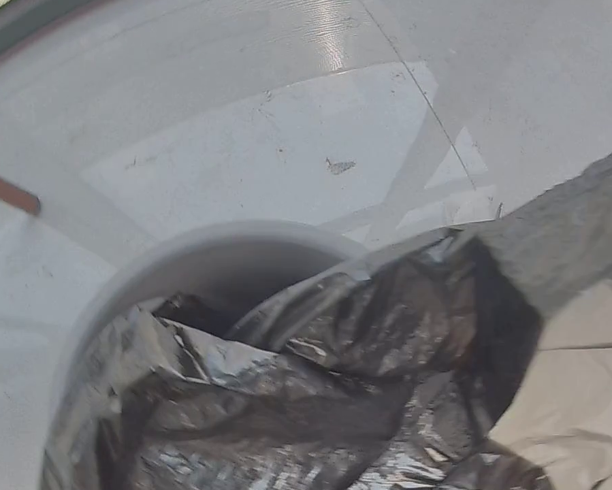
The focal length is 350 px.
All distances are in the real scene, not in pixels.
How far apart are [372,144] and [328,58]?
6.04 inches

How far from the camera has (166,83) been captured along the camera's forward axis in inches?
19.16

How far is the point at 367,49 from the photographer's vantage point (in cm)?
49.7

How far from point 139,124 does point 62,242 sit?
183mm

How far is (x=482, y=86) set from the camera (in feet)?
1.576

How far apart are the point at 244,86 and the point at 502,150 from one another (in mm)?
353

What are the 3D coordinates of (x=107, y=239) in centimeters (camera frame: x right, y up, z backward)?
(-24.5, 1.7, -41.9)

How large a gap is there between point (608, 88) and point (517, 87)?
0.700 feet

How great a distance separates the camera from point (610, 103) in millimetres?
486

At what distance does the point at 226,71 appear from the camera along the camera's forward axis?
48.8cm

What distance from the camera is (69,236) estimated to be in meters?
0.423

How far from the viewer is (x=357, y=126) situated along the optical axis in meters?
0.456

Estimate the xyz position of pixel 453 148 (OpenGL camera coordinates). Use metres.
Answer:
(0.187, 0.133, -0.447)

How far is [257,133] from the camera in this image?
0.455 meters

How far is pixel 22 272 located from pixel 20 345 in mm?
96

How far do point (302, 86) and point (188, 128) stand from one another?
157mm

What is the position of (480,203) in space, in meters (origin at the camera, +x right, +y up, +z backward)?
(0.217, 0.060, -0.423)

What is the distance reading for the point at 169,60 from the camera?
1.639 feet
